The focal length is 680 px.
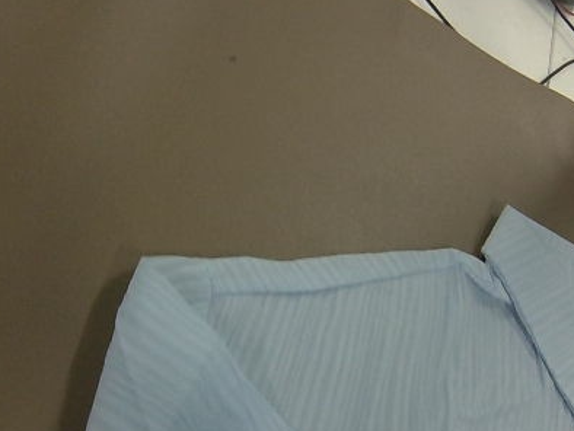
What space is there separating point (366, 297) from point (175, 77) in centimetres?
13.7

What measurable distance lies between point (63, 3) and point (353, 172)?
0.158m

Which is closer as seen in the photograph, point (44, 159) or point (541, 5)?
point (44, 159)

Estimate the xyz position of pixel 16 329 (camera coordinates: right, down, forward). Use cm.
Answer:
(-9.7, 4.1, 24.3)

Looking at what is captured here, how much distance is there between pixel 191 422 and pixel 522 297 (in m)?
0.192

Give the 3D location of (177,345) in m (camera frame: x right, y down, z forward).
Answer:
(-0.044, 0.052, 0.266)

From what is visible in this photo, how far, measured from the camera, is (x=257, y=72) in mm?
347

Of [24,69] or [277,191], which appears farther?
[277,191]

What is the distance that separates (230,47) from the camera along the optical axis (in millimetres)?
346

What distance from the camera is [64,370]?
0.245m

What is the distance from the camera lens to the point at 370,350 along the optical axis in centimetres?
30.6

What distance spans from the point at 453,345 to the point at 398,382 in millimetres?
40

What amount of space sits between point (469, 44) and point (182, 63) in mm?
202

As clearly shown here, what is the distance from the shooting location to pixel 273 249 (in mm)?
307

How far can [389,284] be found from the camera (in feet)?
1.073

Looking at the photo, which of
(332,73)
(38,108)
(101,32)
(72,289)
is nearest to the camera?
(72,289)

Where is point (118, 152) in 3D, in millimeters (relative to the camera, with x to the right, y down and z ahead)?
(-72, -27, 293)

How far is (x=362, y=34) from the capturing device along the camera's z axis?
0.394 metres

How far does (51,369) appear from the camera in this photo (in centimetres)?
24.3

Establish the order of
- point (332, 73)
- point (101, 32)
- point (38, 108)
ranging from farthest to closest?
point (332, 73) → point (101, 32) → point (38, 108)

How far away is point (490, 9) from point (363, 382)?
0.475 metres

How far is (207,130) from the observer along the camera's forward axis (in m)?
0.318

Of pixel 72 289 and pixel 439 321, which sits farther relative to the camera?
pixel 439 321
